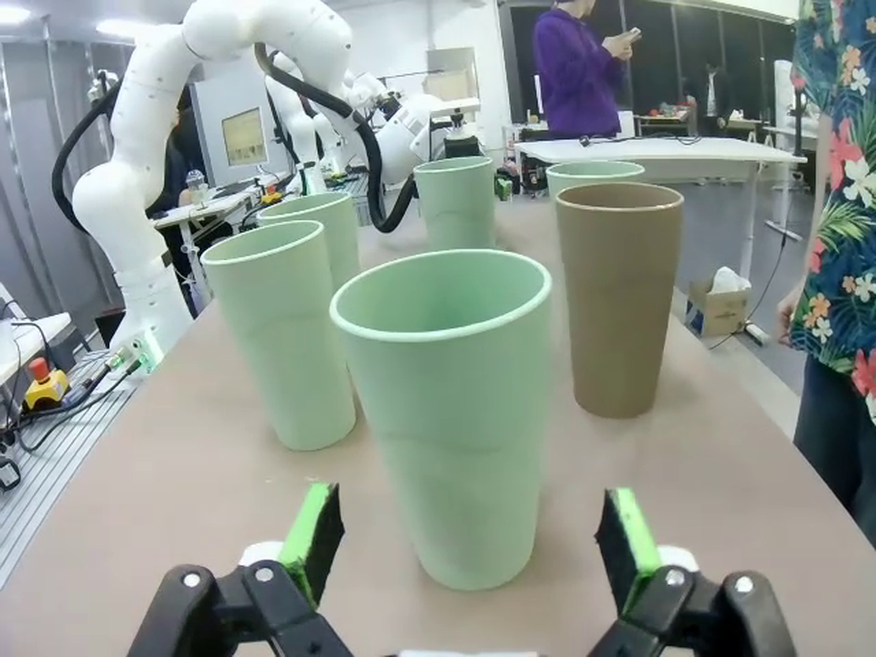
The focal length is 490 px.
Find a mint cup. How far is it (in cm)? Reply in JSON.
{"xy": [460, 496], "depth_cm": 19.6}
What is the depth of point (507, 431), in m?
0.183
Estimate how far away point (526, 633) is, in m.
0.213
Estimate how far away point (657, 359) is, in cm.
33.1
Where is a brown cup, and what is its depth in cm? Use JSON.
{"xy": [619, 226], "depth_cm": 27.1}
